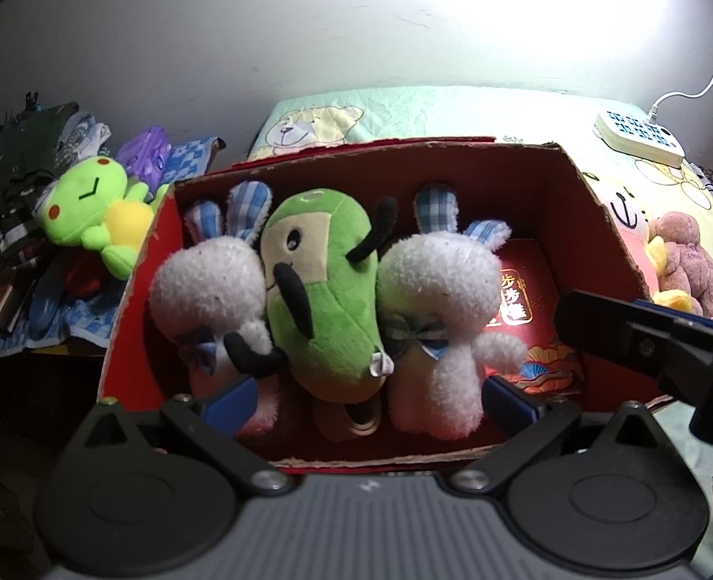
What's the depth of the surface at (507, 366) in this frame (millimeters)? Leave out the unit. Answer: 168
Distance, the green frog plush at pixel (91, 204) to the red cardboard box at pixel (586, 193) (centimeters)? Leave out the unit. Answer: 47
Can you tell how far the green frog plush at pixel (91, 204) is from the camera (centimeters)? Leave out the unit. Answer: 31
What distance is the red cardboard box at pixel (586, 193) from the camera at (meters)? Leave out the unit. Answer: 0.18
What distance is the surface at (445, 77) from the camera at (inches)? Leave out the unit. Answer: 21
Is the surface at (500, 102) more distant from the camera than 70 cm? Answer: nope
